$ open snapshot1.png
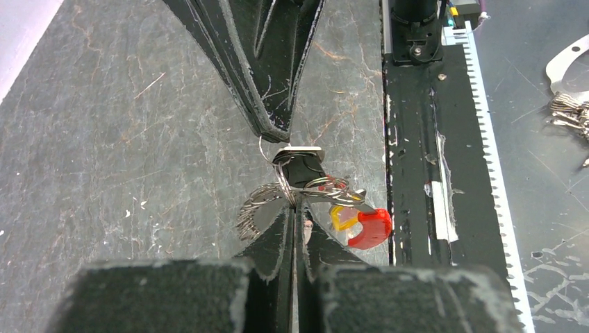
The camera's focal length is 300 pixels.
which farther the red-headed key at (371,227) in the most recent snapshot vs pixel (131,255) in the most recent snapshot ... Pixel (131,255) in the most recent snapshot.
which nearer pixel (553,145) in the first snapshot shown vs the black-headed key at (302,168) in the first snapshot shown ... The black-headed key at (302,168) in the first snapshot shown.
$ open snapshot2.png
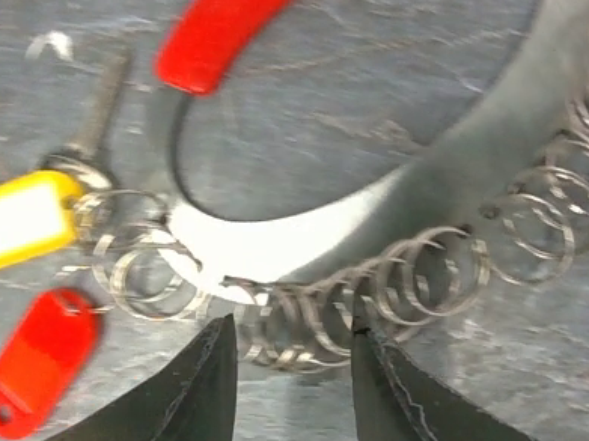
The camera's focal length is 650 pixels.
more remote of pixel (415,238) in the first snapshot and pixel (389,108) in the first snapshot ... Pixel (389,108) in the first snapshot.
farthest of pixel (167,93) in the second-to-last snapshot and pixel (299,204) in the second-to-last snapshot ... Pixel (167,93) in the second-to-last snapshot.
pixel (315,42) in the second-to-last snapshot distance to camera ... 19.4 inches.
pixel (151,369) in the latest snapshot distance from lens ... 7.1 inches.
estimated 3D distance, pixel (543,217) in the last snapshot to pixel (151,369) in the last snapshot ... 4.4 inches.
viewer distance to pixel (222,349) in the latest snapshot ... 4.8 inches.
